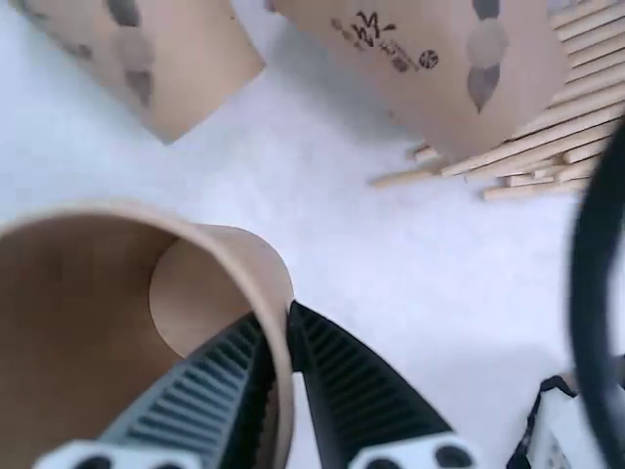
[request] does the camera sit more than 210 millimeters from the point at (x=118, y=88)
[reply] Nope
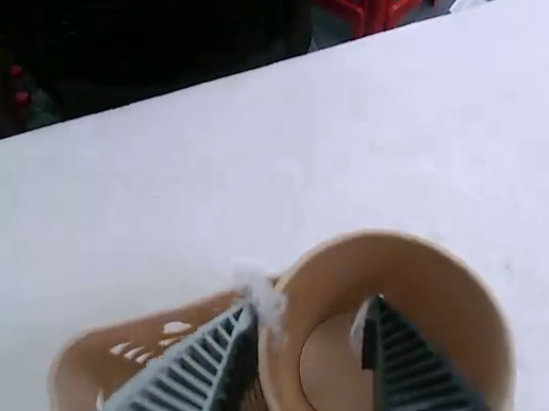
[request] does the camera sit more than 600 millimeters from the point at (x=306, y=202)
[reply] Nope
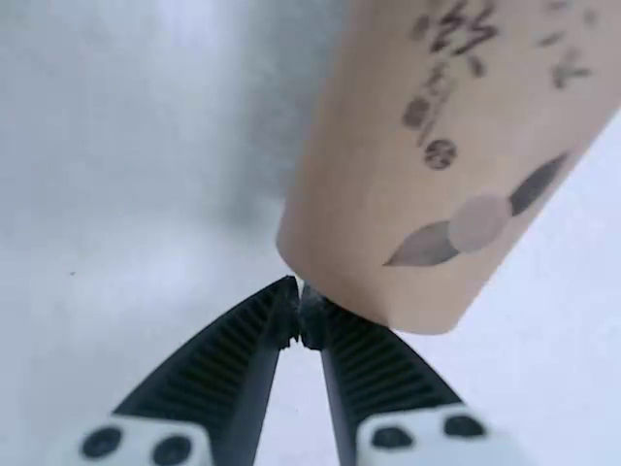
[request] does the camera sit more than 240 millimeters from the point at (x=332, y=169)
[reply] Nope
